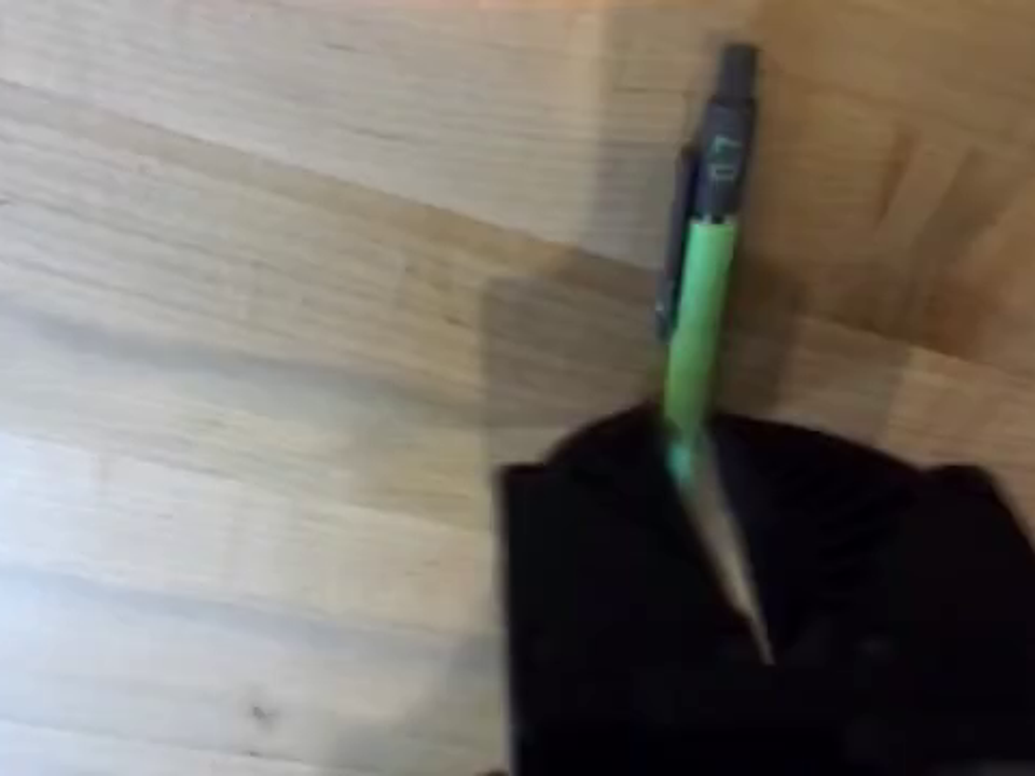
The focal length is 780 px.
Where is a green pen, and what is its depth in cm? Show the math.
Pixel: (712, 169)
Opposite edges: (668, 261), (730, 271)
Apparent size = sqrt((730 - 668)^2 + (271 - 261)^2) = 63 px
Real size ≈ 1.4 cm
Depth = focal length * real size / apparent size = 780 * 1.4 / 63 = 17.3 cm
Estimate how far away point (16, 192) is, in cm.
17.2
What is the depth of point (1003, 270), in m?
0.186
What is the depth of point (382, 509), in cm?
22.5
